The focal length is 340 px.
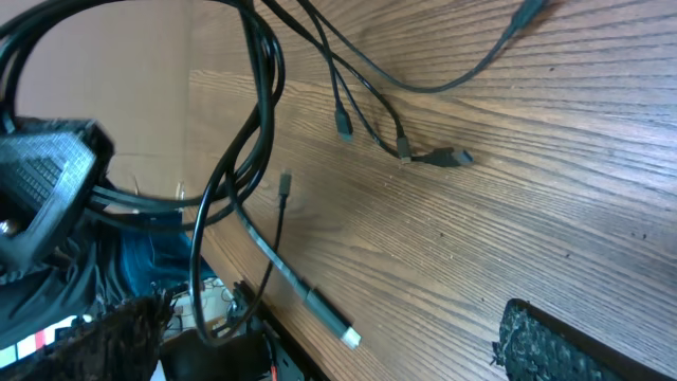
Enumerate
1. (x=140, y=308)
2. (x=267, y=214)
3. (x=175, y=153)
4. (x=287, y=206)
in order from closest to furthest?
(x=140, y=308), (x=287, y=206), (x=267, y=214), (x=175, y=153)

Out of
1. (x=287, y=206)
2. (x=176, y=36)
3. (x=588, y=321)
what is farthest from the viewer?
(x=176, y=36)

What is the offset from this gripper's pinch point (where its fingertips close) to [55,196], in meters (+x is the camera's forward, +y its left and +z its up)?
(0.062, 0.129, 0.031)

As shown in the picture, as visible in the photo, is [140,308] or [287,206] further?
[287,206]

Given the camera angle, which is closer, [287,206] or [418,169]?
[418,169]

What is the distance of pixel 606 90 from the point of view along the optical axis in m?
0.212

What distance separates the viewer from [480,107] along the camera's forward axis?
0.901 ft

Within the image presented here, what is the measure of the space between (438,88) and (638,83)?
0.451 ft

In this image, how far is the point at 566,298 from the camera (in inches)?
9.16

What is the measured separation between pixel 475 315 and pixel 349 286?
0.522 ft

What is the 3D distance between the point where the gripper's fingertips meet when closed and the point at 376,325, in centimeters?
30.8

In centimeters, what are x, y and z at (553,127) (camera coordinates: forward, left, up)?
(23.5, -15.0, 4.2)

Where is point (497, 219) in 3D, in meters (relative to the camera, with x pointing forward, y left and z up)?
(0.267, -0.127, -0.024)

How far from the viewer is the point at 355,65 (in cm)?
38.5

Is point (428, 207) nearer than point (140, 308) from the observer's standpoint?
No

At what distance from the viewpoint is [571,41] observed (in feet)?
0.736

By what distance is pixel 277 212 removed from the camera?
1.756ft

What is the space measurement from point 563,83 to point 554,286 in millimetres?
140

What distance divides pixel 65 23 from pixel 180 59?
22.5 centimetres

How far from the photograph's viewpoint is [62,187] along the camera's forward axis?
155 mm

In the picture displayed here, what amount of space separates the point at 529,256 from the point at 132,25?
2.945 ft

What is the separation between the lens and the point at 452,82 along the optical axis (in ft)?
0.960

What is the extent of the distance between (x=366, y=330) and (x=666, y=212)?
28.9cm

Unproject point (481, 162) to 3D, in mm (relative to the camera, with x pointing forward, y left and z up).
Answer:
(276, -118, 21)

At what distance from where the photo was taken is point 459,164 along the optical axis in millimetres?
291

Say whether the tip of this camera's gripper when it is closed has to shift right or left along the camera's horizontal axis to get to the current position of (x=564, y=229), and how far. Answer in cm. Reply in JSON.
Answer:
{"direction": "right", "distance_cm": 15.6}

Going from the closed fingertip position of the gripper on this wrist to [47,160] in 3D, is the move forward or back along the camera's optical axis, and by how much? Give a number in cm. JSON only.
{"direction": "forward", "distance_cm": 5.5}
